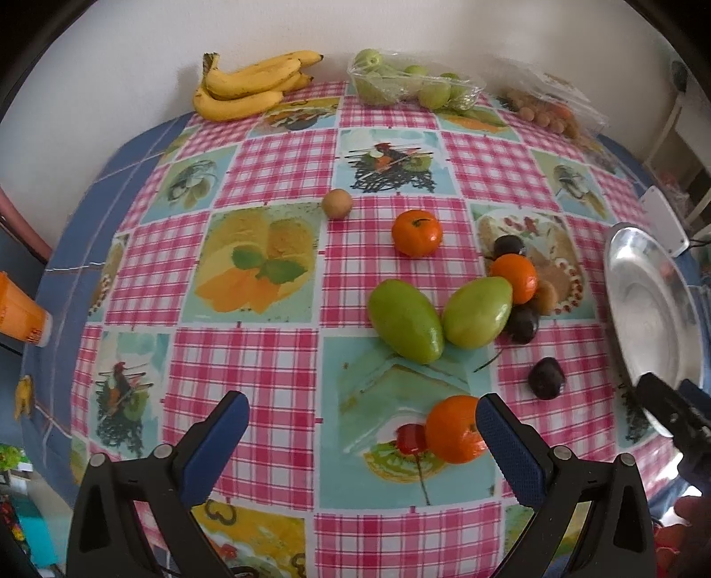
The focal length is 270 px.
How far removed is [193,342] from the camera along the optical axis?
0.186 m

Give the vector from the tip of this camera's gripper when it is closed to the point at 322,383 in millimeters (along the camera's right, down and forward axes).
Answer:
(-24, 11, 42)

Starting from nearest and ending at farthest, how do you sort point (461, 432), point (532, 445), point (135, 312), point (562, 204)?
1. point (532, 445)
2. point (461, 432)
3. point (135, 312)
4. point (562, 204)

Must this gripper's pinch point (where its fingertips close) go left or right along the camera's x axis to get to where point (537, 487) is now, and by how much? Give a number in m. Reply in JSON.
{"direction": "right", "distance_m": 0.051}

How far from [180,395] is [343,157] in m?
0.273

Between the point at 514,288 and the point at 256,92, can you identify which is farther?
the point at 256,92

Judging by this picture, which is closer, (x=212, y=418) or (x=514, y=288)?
(x=212, y=418)

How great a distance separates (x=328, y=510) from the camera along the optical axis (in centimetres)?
13.9

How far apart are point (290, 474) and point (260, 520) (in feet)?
0.148

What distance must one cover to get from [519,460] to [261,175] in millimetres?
313

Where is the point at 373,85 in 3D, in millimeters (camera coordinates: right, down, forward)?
(17, -291, 260)

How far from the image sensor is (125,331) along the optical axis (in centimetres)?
19.1

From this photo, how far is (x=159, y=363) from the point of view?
179 millimetres

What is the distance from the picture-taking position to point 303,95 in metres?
0.338

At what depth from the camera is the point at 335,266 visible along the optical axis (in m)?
0.206

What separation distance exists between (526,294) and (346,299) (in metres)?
0.129

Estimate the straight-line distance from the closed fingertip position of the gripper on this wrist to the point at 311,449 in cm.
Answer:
6.5

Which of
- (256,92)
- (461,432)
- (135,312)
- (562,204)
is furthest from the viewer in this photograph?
(256,92)

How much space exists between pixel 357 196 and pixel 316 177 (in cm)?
5.2

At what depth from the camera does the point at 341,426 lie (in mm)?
162

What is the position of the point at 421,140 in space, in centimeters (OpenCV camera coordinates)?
(7.2, -20.1, 26.7)

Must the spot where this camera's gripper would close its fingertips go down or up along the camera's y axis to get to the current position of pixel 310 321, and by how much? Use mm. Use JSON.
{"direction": "up", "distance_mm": 29}

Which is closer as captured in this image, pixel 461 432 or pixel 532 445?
pixel 532 445

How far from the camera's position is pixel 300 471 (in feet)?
0.493

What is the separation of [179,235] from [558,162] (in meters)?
0.478

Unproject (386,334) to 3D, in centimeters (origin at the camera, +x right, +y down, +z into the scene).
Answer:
(1.5, 1.3, 16.1)

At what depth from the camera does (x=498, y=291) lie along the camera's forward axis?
0.154 m
